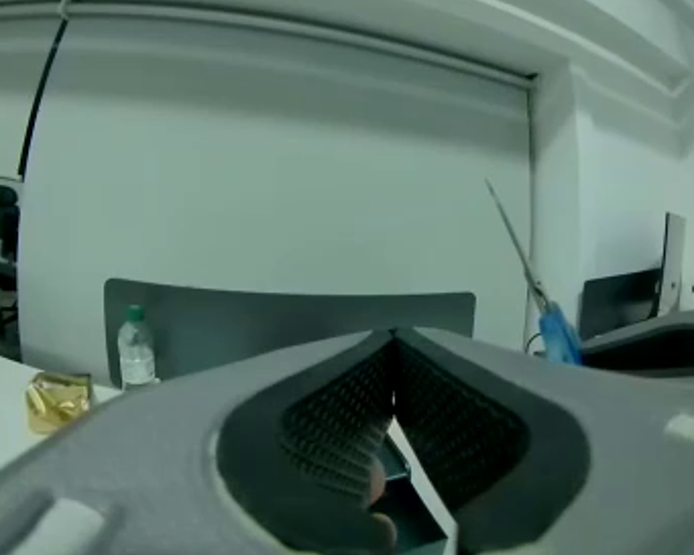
- point-to-point distance the surface at [361, 167]–the surface at [448, 149] (inches): 12.8
- depth at the scissors (inches): 6.1
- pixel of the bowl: bowl not found
